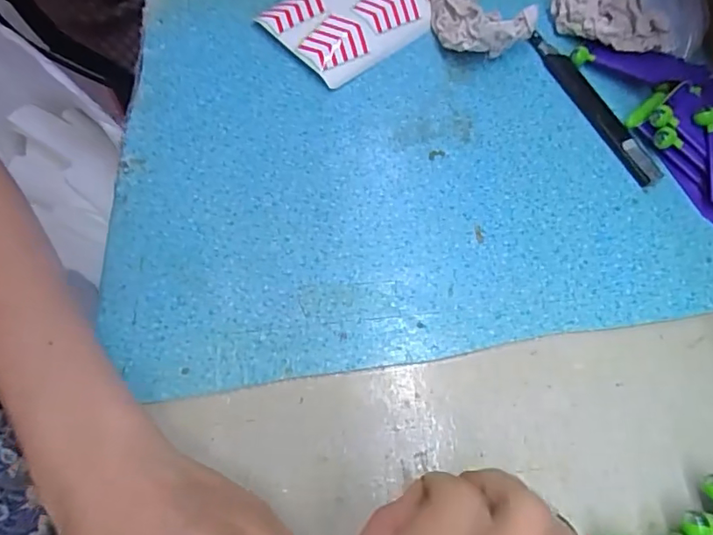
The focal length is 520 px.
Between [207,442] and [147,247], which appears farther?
[147,247]

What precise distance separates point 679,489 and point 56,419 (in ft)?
0.981

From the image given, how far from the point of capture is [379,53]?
1.239ft

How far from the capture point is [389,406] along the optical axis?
0.286 metres

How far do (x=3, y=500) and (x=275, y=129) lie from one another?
0.301 metres

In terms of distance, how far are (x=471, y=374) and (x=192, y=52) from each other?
30.5cm

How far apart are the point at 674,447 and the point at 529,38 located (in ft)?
0.935

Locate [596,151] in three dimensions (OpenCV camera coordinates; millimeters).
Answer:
(166, -81, 342)

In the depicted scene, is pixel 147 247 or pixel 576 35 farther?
pixel 576 35

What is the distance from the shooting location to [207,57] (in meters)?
0.386

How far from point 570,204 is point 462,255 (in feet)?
0.267

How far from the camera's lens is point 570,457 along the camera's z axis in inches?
10.67

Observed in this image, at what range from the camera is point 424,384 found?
288 mm

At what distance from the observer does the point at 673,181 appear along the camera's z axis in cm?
32.6

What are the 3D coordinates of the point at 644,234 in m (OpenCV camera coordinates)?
(0.183, -0.021, 0.315)

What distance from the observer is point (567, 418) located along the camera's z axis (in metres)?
0.278

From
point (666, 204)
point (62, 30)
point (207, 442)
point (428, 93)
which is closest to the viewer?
point (207, 442)

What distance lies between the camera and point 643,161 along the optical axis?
13.04 inches

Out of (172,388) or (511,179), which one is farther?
(511,179)

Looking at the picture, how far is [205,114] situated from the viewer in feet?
1.199

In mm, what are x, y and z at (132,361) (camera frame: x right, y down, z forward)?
(-120, 50, 299)

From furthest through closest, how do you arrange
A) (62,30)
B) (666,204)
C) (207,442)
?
(62,30) > (666,204) > (207,442)

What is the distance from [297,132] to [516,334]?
0.197m
